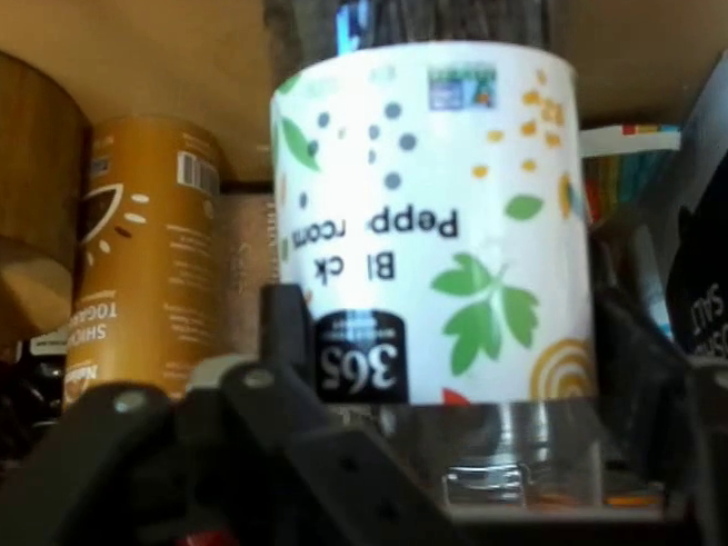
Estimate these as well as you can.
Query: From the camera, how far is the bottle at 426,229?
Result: 14.8 cm
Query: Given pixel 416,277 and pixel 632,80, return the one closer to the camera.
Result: Pixel 416,277
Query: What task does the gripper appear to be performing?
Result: Grasping a spice container
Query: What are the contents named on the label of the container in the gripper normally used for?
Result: Black peppercorns are normally used to season food.
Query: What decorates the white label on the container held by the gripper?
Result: The white label is decorated with green leaves, dark dots and yellow-orange shapes.
